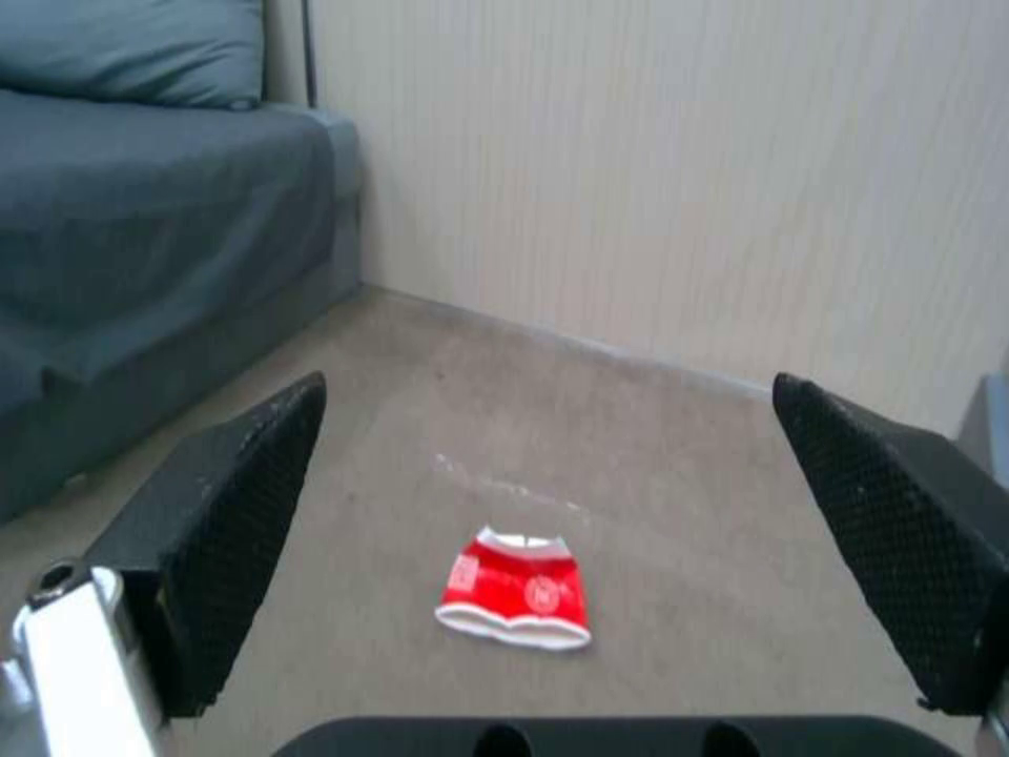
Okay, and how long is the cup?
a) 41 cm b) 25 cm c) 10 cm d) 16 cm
d
